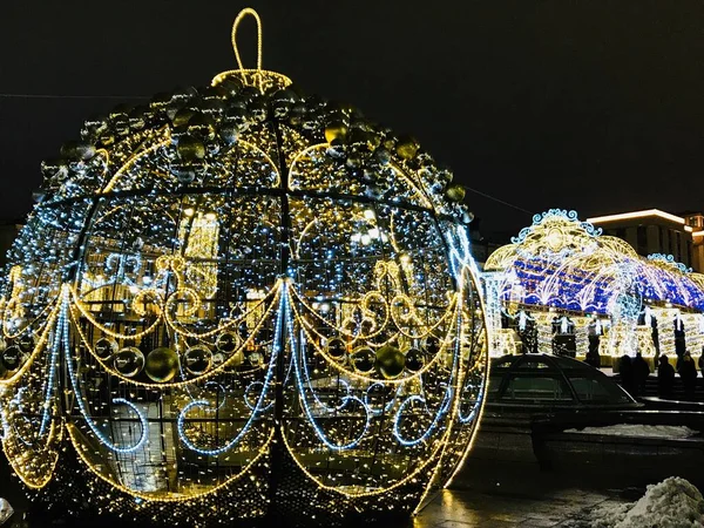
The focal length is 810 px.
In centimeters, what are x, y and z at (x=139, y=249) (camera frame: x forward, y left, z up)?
(964, 254, 18)

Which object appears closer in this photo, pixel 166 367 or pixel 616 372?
pixel 166 367

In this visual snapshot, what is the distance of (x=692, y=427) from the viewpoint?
31.6 feet

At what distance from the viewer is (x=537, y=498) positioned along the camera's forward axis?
26.8ft

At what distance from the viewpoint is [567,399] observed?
11570mm

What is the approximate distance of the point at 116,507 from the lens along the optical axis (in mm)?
6441

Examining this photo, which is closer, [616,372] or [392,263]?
[392,263]

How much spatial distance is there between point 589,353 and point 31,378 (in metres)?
24.2

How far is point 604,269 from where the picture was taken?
26.8m

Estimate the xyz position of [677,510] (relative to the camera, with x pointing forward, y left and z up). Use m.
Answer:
(6.23, -2.51, -1.91)

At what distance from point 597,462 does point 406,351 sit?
13.9 ft

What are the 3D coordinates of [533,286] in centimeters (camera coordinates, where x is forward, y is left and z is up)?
(2900, -651, -82)

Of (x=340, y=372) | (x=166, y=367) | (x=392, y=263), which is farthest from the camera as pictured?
(x=392, y=263)

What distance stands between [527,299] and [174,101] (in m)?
24.0

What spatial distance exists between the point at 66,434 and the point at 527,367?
24.9 ft

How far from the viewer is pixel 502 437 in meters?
10.6

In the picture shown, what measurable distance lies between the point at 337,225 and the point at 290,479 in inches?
137

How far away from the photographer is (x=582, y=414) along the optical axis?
10234 millimetres

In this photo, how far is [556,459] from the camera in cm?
983

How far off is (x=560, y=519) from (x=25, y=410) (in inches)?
188

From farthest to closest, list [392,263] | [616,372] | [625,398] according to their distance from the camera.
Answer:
[616,372], [625,398], [392,263]

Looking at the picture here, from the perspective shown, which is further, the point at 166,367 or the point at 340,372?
the point at 340,372

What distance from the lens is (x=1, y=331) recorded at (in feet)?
22.6
